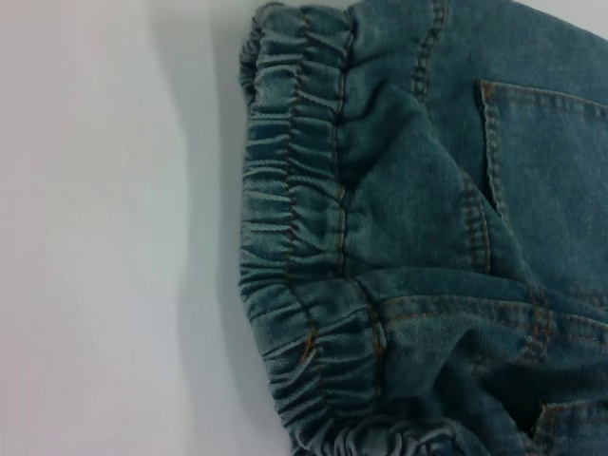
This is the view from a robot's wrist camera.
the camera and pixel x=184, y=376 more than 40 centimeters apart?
no
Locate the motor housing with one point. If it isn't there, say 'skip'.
skip
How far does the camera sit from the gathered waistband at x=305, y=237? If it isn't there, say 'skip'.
23 centimeters
